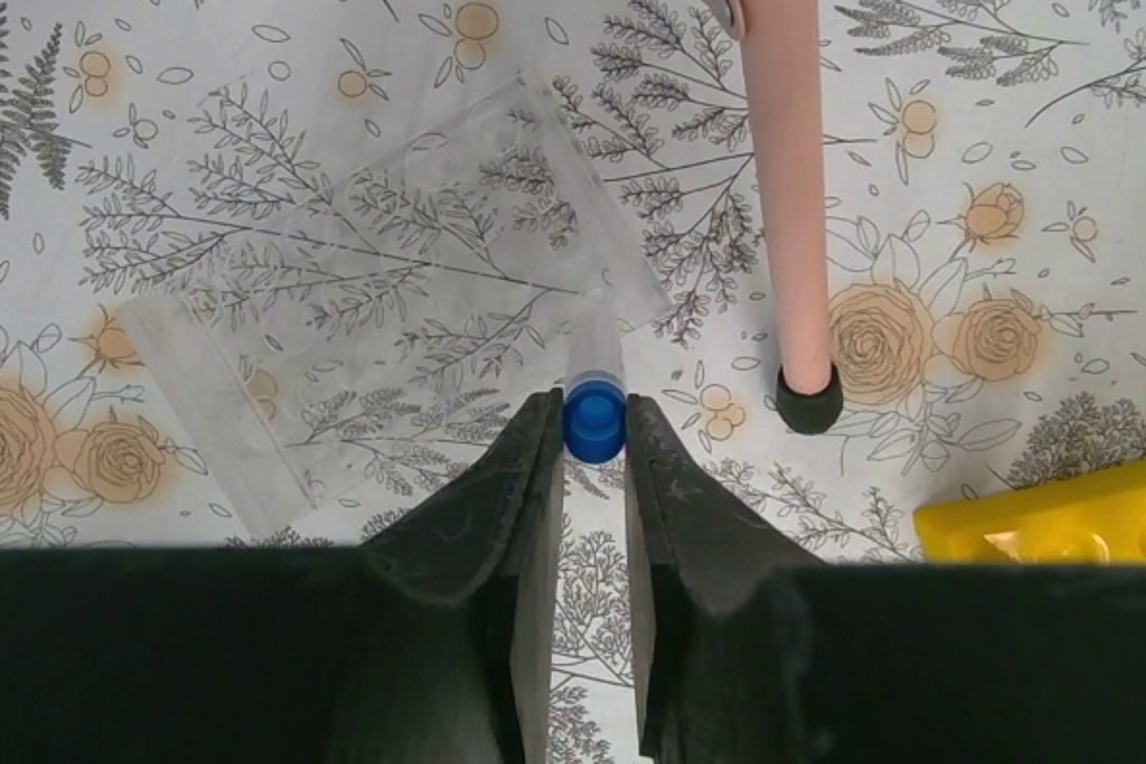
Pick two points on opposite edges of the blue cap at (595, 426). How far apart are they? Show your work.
Real size ~ 1.4 cm
Edge pixels: (595, 381), (595, 463)
Apparent size = 463 - 381 = 82 px
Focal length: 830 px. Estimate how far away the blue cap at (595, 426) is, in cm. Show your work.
Depth = focal length * real size / apparent size = 830 * 1.4 / 82 = 14.2 cm
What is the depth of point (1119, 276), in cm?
25.9
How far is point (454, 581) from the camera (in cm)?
6.9
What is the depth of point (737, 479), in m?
0.263
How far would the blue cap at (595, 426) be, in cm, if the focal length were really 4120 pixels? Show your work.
Depth = focal length * real size / apparent size = 4120 * 1.4 / 82 = 70.3 cm
